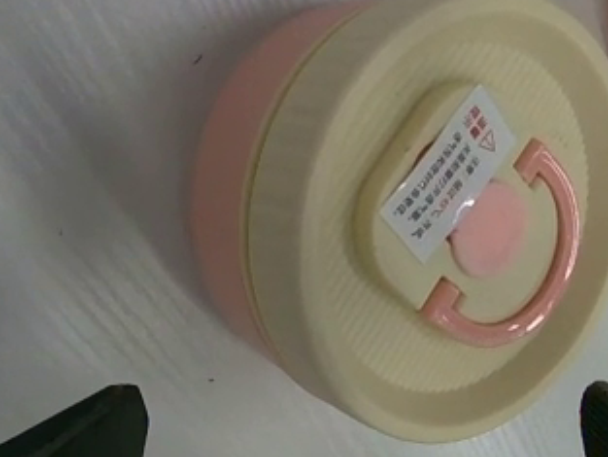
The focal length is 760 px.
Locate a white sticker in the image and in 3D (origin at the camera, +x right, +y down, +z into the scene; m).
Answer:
(443, 174), at (0.033, -0.012, 0.178)

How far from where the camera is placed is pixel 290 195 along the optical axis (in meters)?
0.164

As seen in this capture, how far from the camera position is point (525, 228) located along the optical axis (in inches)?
7.74

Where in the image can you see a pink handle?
(568, 240)

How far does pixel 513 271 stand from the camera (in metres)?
0.198

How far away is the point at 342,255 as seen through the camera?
0.571ft

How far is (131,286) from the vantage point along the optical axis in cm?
21.3

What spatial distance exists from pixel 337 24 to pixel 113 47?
0.058m

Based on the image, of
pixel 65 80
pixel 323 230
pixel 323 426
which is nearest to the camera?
pixel 323 230

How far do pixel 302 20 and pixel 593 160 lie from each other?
9.0 cm

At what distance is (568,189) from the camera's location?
0.204 metres

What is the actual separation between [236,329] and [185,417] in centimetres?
3.3

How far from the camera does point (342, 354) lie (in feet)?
0.576

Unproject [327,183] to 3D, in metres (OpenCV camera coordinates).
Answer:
(0.005, -0.009, 0.164)

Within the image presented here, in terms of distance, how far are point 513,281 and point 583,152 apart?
4.5 cm

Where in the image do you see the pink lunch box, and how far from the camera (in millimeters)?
(230, 209), 185 millimeters

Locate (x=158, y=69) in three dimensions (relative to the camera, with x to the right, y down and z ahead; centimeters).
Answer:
(-3.8, -4.1, 20.6)

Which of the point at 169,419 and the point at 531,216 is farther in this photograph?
the point at 169,419

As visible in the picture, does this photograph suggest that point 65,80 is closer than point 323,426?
Yes

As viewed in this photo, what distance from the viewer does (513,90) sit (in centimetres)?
19.3
